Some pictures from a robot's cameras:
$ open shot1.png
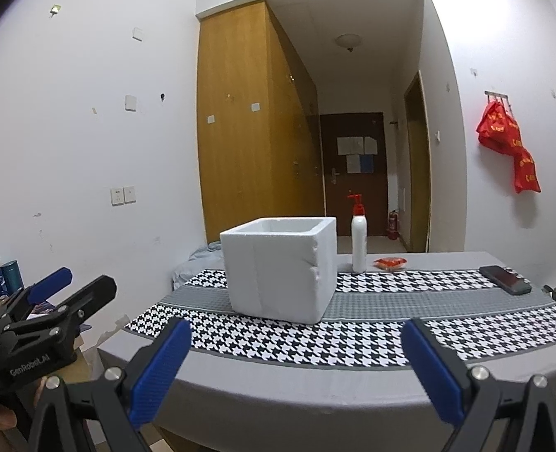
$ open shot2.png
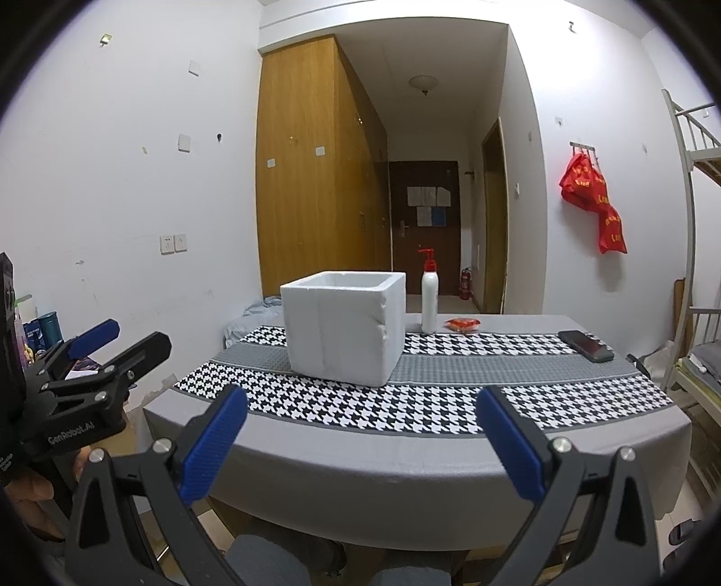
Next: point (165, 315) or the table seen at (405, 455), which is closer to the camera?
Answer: It looks like the table seen at (405, 455) is nearer.
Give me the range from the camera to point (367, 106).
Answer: 234.1 cm.
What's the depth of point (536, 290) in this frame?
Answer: Roughly 147.5 cm from the viewpoint.
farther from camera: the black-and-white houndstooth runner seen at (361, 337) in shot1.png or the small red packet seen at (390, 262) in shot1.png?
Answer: The small red packet is farther.
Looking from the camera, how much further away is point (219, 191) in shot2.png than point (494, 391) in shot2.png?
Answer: Estimated 125.1 cm.
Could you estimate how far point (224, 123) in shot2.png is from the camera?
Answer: Depth: 126.0 cm.
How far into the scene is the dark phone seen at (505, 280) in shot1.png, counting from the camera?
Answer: About 41.3 cm.
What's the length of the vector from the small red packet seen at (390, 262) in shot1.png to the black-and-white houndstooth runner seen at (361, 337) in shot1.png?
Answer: Somewhere around 31.8 cm.
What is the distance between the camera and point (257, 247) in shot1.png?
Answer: It's 42.2 cm away.
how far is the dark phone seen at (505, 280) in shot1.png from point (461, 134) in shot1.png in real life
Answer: Close to 125.3 cm.
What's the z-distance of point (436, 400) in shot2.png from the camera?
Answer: The camera is 38.8 cm from point (436, 400) in shot2.png.
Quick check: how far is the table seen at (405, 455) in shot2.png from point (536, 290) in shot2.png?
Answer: Close to 160.8 cm.
